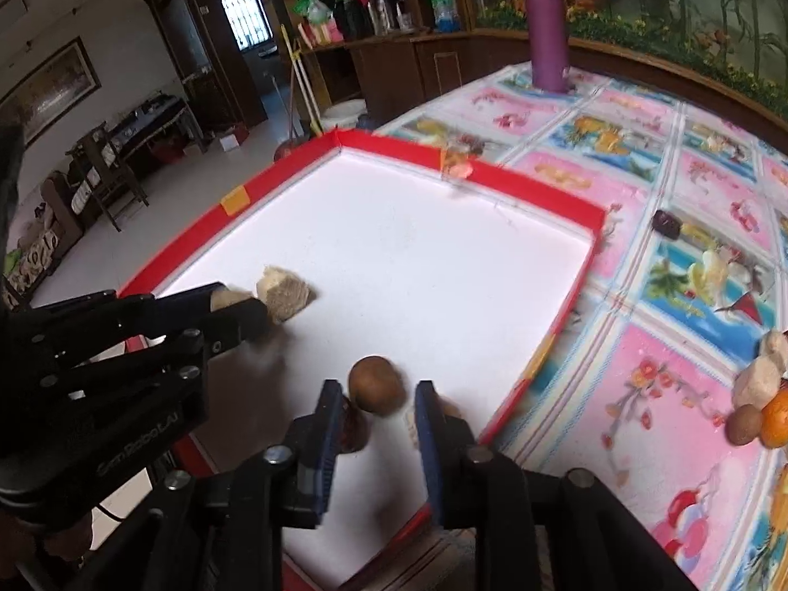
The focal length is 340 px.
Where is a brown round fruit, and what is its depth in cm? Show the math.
Pixel: (377, 390)
Edge pixels: (364, 357), (386, 415)
Apparent span = √((386 - 364)² + (415 - 357)²) = 62 px
Physical span ≈ 2.8 cm
Depth = focal length × physical span / apparent span = 340 × 2.8 / 62 = 15.4 cm
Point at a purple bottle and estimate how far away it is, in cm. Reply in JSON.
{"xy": [548, 49], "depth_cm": 34.2}
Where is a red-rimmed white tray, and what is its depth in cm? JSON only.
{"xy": [459, 281], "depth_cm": 19.3}
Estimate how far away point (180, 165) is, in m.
3.023
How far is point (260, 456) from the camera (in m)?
0.076
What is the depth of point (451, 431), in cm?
8.8
